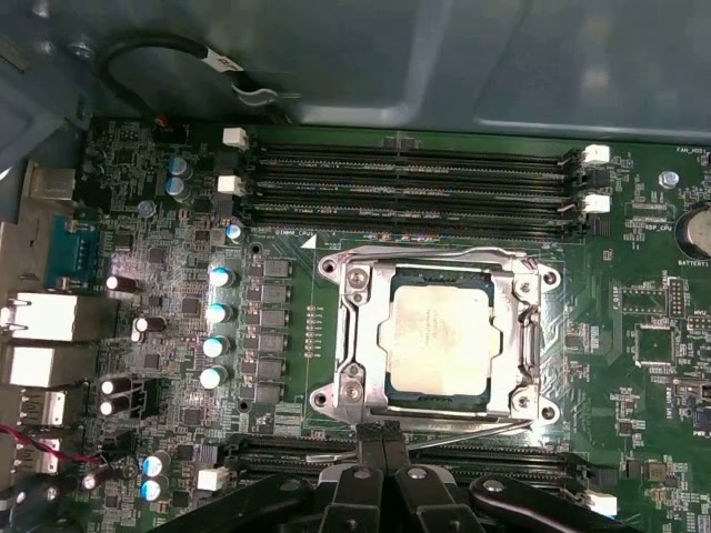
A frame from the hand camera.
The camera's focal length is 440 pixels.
[INFO] pixel <100, 29> compared to pixel <378, 127>, nearer: Pixel <100, 29>.
[INFO] distance camera to pixel <509, 479>: 0.108 metres.
[INFO] spatial distance pixel <457, 133> to the cpu at <437, 337>: 0.090 metres.
[INFO] direct distance pixel <532, 384>–pixel <100, 29>: 0.198 metres.
